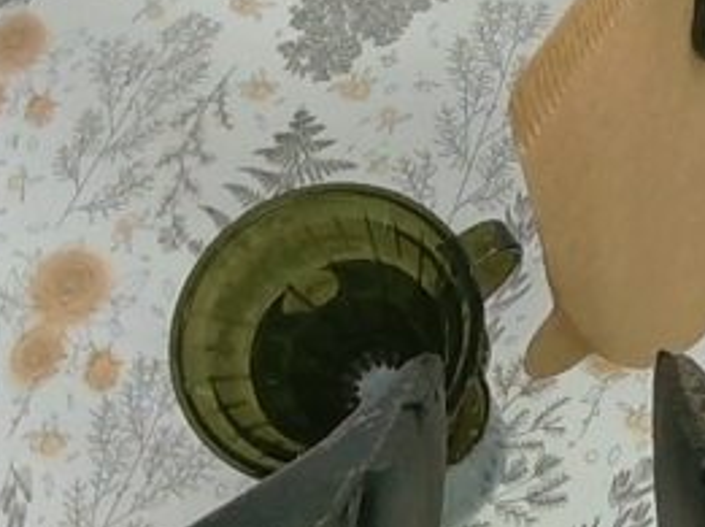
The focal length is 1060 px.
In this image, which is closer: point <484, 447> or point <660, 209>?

Point <660, 209>

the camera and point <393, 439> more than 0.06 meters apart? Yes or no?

Yes

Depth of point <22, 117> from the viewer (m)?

0.677 meters

